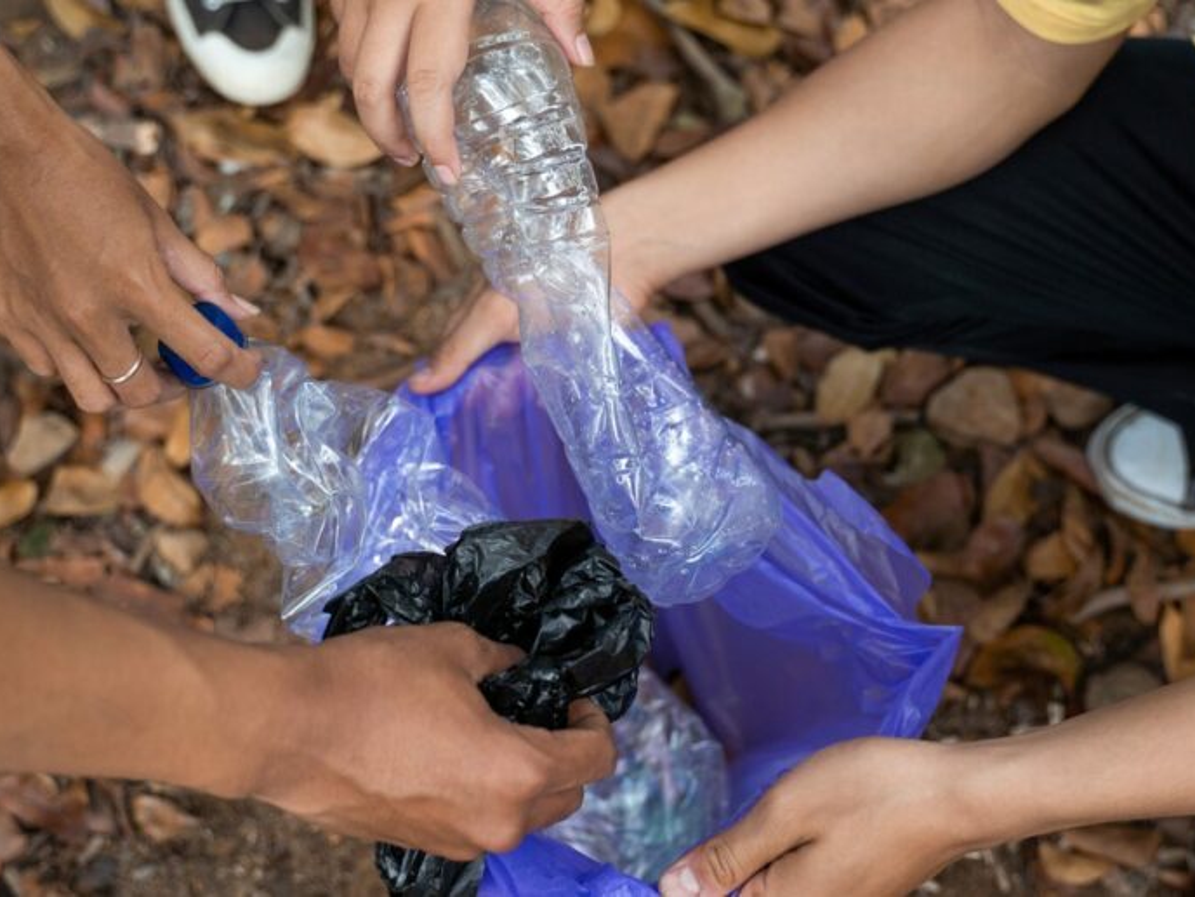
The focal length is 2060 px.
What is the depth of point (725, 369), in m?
1.492
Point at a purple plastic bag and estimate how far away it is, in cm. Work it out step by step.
Pixel: (742, 637)
Edges: (403, 395), (917, 734)
Span in pixels = √((917 − 403)² + (734 − 395)²) = 616 px
Actual span ≈ 34.8 cm
Depth = focal length × actual span / span in pixels = 2060 × 34.8 / 616 = 116.4 cm
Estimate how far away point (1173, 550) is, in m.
1.464
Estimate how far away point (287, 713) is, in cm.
88.4
